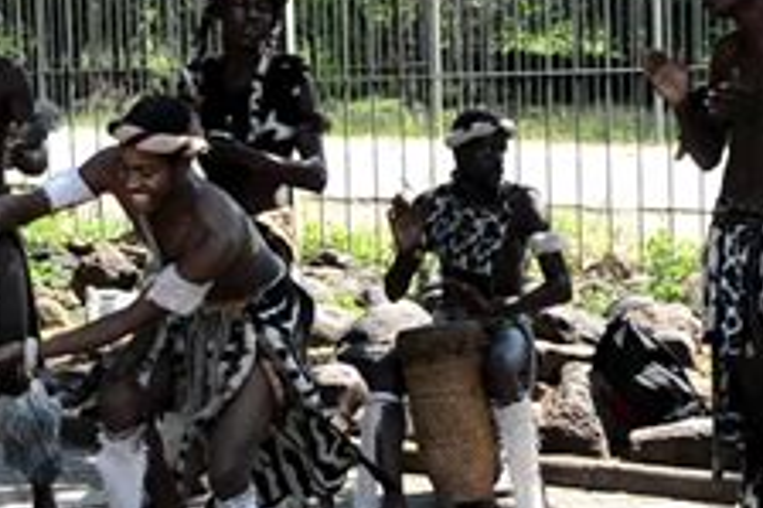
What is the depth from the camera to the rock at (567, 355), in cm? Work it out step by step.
Edges: (535, 353), (594, 353)
Actual size across the view ≈ 24.9 cm
Size in the image = 594 - 535 = 59 px
Focal length ≈ 2310 px
Depth = focal length * actual size / size in the image = 2310 * 24.9 / 59 = 974.9 cm
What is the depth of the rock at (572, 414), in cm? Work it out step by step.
Edges: (571, 361), (592, 456)
Actual size across the view ≈ 38.1 cm
Size in the image = sqrt((592 - 571)^2 + (456 - 361)^2) = 97 px
Depth = focal length * actual size / size in the image = 2310 * 38.1 / 97 = 907.3 cm
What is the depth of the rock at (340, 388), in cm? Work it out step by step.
Edges: (322, 363), (353, 415)
Actual size across the view ≈ 24.1 cm
Size in the image = sqrt((353 - 322)^2 + (415 - 363)^2) = 61 px
Depth = focal length * actual size / size in the image = 2310 * 24.1 / 61 = 912.6 cm
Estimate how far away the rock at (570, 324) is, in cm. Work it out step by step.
Edges: (534, 323), (605, 325)
Actual size across the view ≈ 31.9 cm
Size in the image = sqrt((605 - 534)^2 + (325 - 323)^2) = 71 px
Depth = focal length * actual size / size in the image = 2310 * 31.9 / 71 = 1037.9 cm
